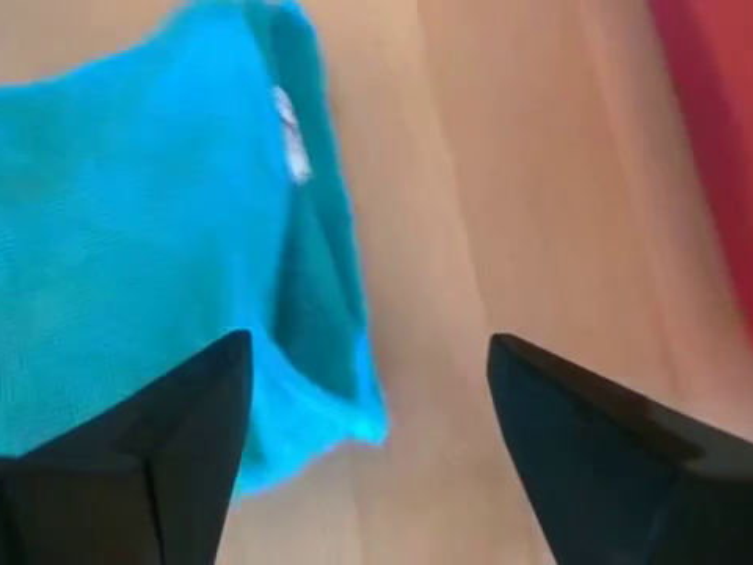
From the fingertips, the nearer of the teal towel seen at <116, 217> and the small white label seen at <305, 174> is the small white label.
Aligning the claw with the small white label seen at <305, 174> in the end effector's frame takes 1.3 cm to the left and 3.2 cm up.
